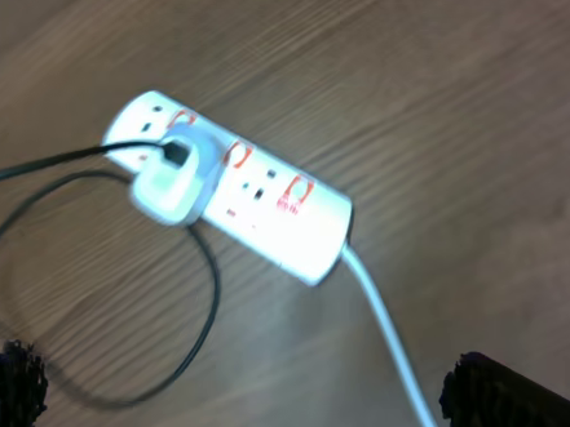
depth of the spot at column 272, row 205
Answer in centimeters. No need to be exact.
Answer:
31cm
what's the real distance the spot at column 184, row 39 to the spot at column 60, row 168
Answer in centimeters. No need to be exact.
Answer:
16cm
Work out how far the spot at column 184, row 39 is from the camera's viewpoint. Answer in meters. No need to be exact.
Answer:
0.36m
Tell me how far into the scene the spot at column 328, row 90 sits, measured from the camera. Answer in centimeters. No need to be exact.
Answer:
34cm
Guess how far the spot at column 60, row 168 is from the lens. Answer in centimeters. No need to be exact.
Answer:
36cm
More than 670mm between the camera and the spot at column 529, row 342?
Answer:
No
